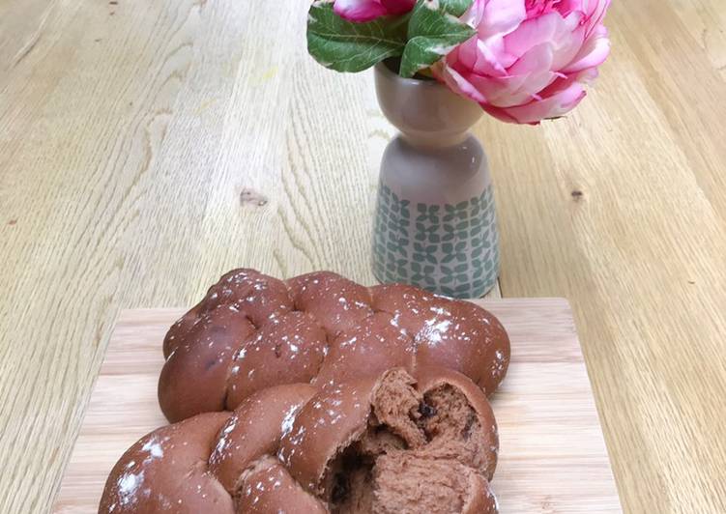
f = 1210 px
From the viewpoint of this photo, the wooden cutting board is 0.656 metres away.
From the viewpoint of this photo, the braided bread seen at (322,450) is 0.552 metres away.
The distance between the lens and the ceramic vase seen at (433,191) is 0.695 metres.
